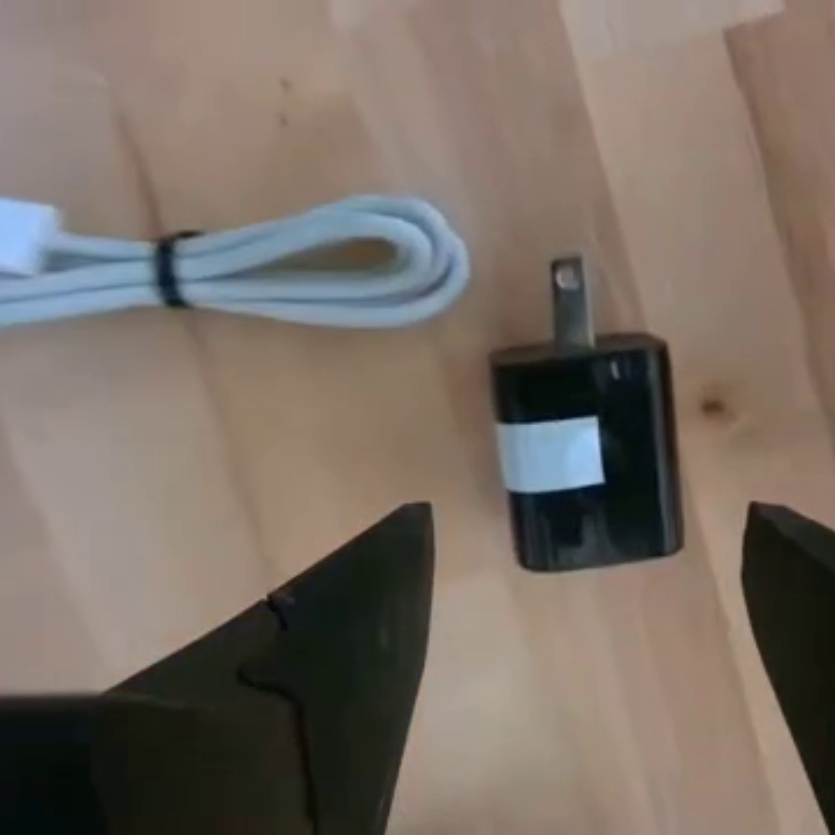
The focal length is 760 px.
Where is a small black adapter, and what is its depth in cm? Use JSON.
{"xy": [590, 453], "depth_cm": 14.3}
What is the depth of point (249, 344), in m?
0.157
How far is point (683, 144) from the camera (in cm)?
15.4
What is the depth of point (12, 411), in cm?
15.6
